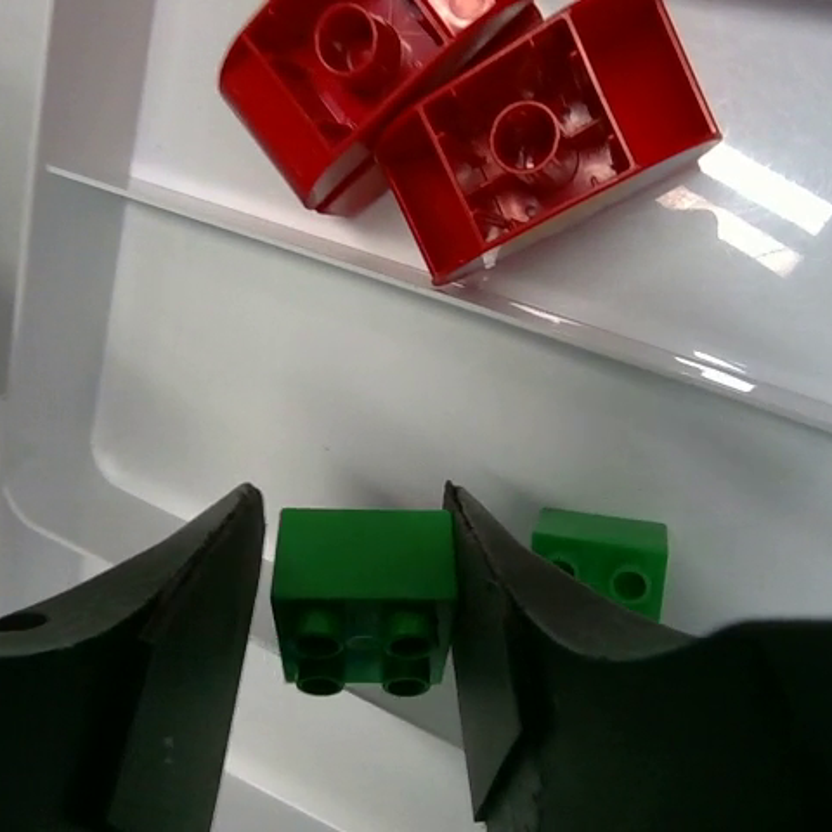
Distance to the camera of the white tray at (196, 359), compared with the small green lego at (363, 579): farther.
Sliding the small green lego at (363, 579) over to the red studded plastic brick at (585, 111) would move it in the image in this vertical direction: up.
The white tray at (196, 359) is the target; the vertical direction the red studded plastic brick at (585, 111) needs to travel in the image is down.
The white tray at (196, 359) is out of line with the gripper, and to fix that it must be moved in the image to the right.
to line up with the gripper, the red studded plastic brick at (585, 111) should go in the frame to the left.
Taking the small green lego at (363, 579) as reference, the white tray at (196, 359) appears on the left side in the photo.
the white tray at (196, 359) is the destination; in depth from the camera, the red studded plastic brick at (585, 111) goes farther
